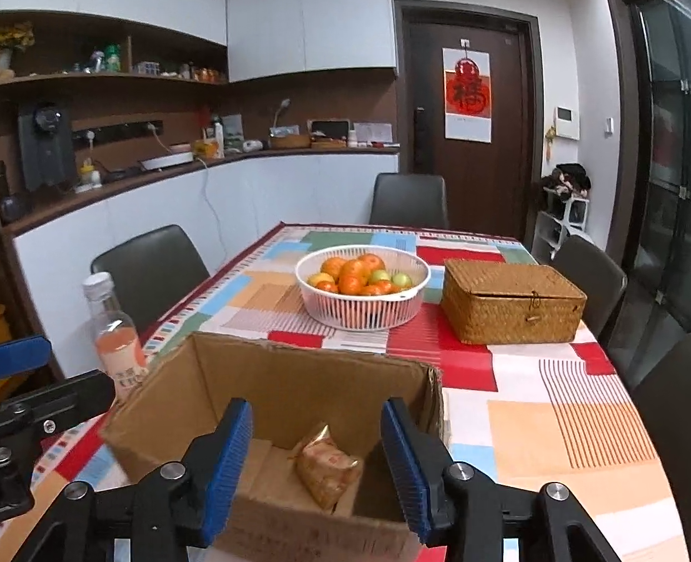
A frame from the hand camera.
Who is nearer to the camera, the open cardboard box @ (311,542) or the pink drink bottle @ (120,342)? The open cardboard box
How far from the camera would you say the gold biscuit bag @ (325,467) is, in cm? 28.0 cm
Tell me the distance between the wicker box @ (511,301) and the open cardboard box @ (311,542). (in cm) 47.2 cm
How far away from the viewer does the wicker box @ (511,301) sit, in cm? 51.2 cm
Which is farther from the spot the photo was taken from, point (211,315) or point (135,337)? Point (211,315)
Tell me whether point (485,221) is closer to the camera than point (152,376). No
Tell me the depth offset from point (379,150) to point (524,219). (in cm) 30.7 cm
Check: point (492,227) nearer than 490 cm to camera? Yes
